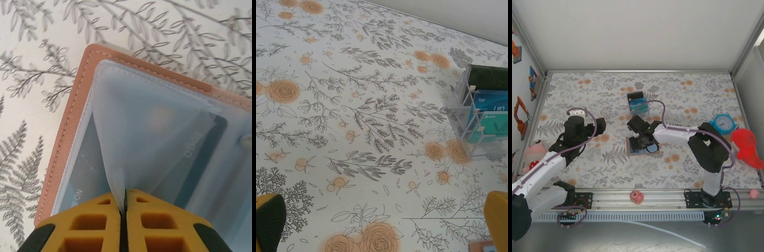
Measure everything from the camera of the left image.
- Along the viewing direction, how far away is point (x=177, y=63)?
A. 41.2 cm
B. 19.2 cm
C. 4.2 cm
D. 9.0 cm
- D. 9.0 cm
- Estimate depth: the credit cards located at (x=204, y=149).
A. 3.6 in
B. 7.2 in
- A. 3.6 in
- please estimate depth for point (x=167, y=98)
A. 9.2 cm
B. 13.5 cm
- A. 9.2 cm
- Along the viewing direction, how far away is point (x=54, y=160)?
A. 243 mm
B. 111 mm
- B. 111 mm
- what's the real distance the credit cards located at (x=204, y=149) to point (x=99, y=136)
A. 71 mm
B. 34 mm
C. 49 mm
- C. 49 mm
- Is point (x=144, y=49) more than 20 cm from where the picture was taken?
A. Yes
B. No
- B. No
